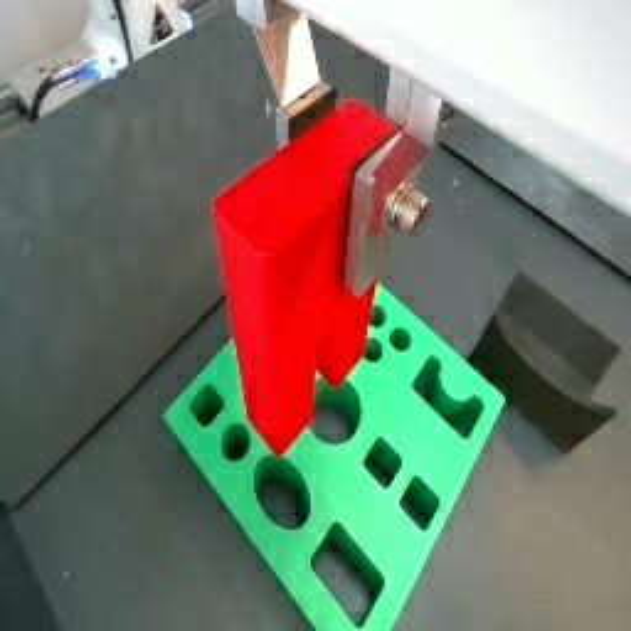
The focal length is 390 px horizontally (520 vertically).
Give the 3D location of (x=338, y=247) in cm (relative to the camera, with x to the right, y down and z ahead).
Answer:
(1.1, -1.8, 13.5)

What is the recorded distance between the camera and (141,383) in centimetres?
42.2

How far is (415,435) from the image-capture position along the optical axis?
0.354 meters

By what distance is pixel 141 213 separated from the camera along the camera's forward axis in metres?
0.349

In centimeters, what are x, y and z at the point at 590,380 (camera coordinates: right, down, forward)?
(31.9, 5.3, 43.2)

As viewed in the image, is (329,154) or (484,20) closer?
(484,20)

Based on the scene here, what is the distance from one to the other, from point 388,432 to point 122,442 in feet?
0.878

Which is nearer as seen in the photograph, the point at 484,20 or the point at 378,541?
the point at 484,20

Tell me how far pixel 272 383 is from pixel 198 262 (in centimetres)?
30.7

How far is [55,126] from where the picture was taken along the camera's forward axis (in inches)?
10.49

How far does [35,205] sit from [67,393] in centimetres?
14.2

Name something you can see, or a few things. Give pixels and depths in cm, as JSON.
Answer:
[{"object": "green block", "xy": [373, 506], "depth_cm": 32.5}]

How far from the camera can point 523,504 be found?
37.9 centimetres

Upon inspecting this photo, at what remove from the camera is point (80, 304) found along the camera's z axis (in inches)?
13.12

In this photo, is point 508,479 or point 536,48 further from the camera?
point 508,479

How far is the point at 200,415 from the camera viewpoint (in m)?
0.381

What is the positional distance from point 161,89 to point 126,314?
0.525ft

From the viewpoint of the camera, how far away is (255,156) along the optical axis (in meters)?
0.452
